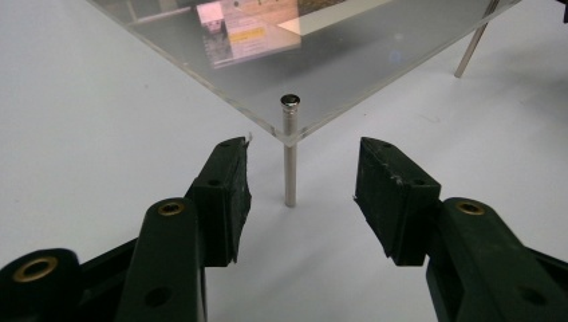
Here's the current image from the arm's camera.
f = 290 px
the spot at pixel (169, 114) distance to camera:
20 cm
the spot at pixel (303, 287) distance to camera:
14 cm
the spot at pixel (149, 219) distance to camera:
7 cm
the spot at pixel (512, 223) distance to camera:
18 cm
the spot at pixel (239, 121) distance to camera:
20 cm
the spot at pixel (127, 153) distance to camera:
18 cm
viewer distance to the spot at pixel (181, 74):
22 cm
